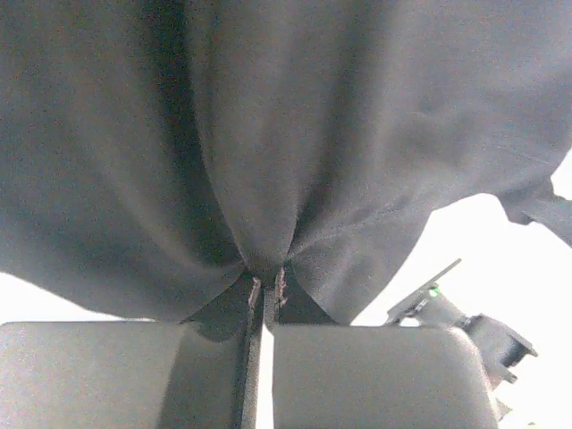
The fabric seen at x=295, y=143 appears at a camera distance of 12.0 centimeters.
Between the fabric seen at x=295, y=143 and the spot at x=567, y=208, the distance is 23.1 centimeters.
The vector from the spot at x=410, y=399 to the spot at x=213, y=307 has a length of 6.6 centimeters.
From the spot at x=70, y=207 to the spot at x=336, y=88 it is 9.0 centimeters.
